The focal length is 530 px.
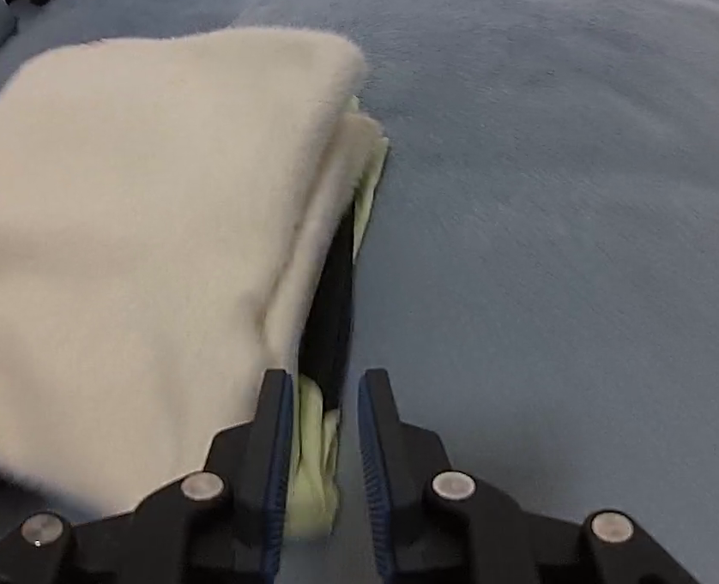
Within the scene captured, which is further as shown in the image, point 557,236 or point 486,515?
point 557,236

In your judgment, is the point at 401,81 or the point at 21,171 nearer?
the point at 21,171

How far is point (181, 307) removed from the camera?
21.6 cm

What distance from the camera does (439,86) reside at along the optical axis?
36.4 cm

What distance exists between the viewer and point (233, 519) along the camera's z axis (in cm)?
7.7

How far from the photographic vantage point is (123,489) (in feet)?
0.64

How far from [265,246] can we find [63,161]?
0.15 meters

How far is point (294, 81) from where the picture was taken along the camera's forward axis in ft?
0.83

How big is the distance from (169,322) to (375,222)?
5.95 inches

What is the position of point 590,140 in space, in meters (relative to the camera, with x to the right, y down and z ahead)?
(0.156, -0.098, 0.317)

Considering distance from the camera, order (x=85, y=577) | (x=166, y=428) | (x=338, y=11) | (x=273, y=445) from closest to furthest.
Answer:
(x=85, y=577) → (x=273, y=445) → (x=166, y=428) → (x=338, y=11)

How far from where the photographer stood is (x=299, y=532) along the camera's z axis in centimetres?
23.2

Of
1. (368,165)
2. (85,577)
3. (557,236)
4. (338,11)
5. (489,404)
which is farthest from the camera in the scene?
(338,11)

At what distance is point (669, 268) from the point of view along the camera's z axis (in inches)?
10.46

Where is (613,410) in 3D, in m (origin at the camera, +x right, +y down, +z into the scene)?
(0.127, 0.061, 0.237)

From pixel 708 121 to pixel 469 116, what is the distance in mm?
180

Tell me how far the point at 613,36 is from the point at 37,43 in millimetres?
728

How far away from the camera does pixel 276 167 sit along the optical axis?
0.23 m

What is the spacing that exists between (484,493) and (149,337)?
0.17 meters

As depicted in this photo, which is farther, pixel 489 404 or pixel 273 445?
pixel 489 404

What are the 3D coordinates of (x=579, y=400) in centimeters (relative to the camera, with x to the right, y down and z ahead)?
(11.1, 5.6, 24.5)

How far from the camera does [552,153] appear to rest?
318 millimetres

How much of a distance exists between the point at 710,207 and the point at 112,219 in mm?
350
